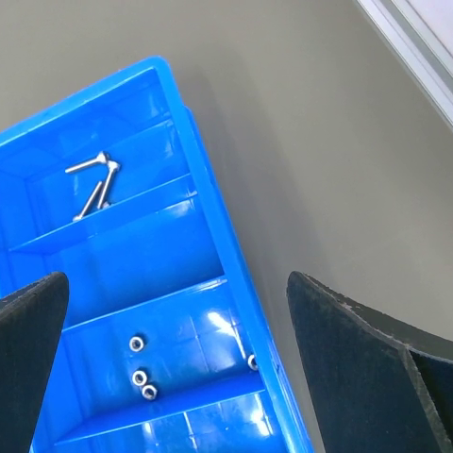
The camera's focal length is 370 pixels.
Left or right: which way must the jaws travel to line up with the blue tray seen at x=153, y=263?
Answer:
Left.
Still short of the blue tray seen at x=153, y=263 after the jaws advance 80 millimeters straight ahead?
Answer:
Yes.
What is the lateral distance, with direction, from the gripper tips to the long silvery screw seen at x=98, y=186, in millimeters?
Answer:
Left 81 millimeters.
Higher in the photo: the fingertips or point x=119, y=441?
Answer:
The fingertips.
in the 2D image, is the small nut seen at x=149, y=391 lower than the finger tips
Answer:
Yes.
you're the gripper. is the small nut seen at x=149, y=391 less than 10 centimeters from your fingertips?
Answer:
No.
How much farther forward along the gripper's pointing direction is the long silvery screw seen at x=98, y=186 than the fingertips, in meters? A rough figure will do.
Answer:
Approx. 0.19 meters.
